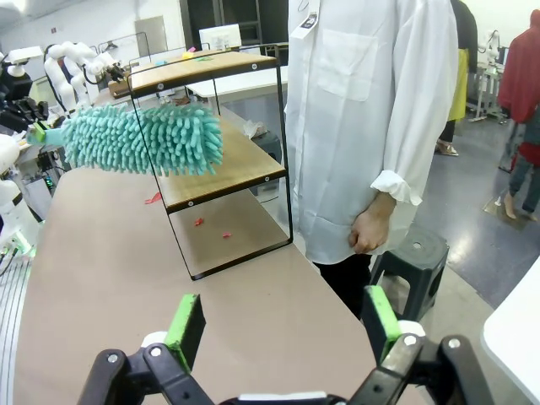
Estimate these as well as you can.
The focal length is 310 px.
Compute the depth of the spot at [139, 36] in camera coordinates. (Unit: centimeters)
506

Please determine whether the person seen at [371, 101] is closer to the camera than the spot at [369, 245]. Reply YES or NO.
YES

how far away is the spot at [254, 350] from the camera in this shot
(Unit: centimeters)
41

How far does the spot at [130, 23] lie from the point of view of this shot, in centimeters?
479

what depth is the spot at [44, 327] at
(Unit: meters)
0.44

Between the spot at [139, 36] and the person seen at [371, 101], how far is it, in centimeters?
628

